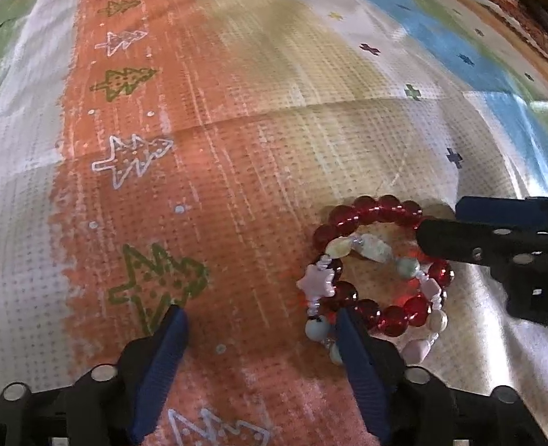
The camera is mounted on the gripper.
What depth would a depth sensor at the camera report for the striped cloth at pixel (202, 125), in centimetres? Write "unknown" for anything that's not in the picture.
16
